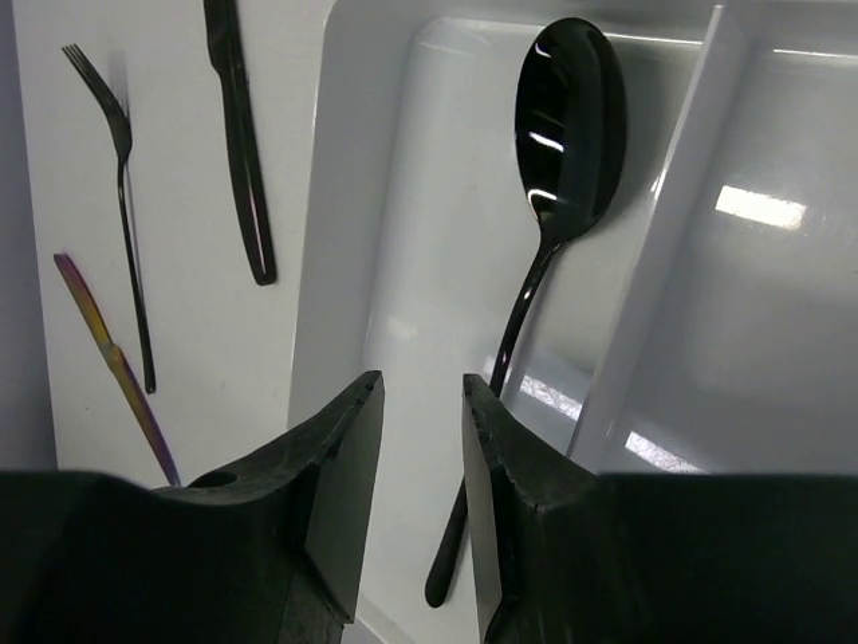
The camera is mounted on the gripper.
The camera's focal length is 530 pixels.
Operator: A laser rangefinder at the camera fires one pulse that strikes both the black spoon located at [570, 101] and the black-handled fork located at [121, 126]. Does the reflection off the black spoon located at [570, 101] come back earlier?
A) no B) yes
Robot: B) yes
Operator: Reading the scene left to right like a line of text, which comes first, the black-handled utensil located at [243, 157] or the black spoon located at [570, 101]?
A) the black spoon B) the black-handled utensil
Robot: B) the black-handled utensil
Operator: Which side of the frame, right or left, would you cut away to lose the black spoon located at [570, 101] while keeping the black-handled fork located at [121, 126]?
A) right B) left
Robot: A) right
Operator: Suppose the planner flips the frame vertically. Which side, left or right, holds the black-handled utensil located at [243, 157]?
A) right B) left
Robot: B) left
